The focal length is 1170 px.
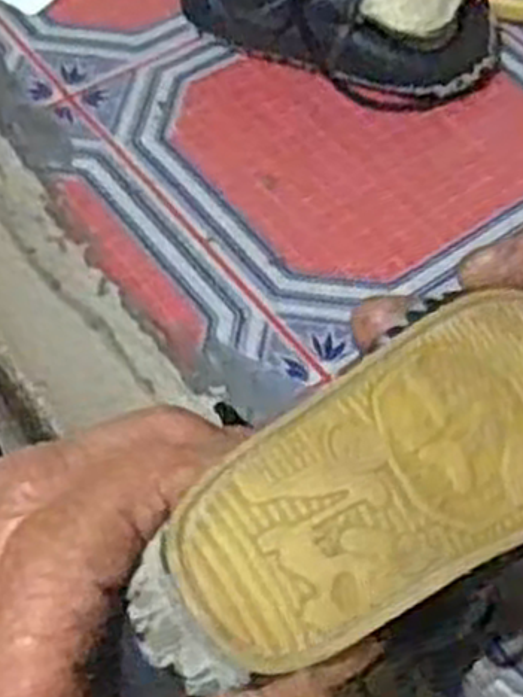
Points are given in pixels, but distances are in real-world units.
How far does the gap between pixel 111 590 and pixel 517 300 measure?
0.107 meters

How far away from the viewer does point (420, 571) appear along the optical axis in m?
0.210

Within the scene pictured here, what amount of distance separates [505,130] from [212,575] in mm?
292

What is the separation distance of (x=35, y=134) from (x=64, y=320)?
9.1cm

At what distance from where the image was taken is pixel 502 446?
22.5 cm

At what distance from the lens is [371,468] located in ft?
0.699

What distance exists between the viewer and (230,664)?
0.642ft

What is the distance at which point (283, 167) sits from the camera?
436mm

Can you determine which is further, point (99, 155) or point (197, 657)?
point (99, 155)

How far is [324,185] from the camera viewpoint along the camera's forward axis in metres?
0.431

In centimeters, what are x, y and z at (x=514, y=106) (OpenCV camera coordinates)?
(9.9, -9.5, 44.9)

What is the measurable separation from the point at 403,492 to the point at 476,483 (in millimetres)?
16

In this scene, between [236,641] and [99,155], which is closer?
[236,641]

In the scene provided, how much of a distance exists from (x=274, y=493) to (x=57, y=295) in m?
0.216

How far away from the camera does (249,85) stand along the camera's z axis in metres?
0.460

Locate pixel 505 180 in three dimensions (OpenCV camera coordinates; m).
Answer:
(0.091, -0.063, 0.428)

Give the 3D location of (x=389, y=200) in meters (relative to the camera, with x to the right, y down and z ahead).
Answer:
(0.047, -0.055, 0.426)

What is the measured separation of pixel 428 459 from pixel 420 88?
0.857 ft

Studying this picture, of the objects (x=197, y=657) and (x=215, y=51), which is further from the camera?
(x=215, y=51)

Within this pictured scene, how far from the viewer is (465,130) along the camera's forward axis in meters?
0.444

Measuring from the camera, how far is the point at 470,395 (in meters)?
0.227
